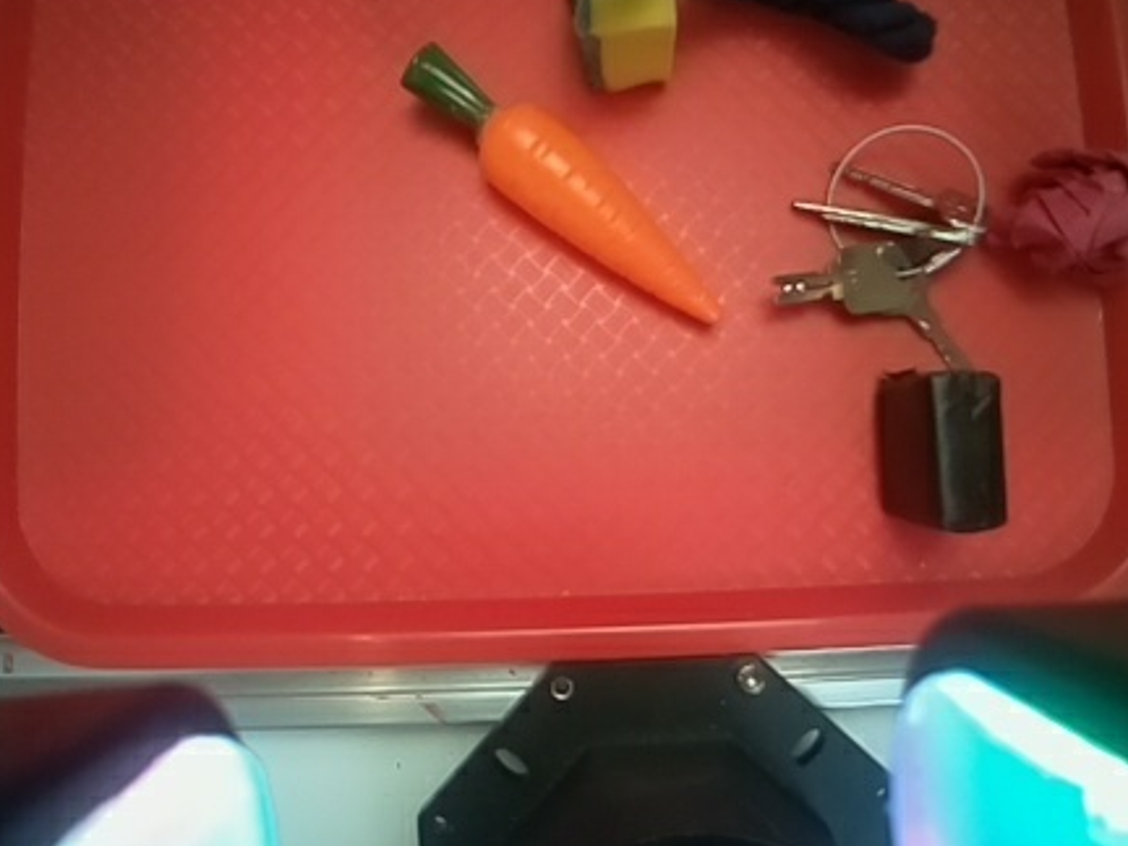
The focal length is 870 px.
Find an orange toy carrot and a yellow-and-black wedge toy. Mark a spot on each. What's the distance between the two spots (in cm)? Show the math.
Orange toy carrot: at (567, 186), depth ≈ 27.3 cm
Yellow-and-black wedge toy: at (625, 32), depth ≈ 27.0 cm
Offset in the image plane ≈ 5.2 cm
Depth offset = 27.3 − 27.0 = 0.3 cm
Distance = √(offset in the image plane² + depth offset²) = √(5.2² + 0.3²) = 5.2 cm
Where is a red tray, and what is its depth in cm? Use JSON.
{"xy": [218, 447], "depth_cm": 28.1}
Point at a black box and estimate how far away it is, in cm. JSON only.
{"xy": [946, 447], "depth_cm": 23.9}
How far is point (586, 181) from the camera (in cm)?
27.3
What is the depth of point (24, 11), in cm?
28.5
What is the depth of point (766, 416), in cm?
28.8
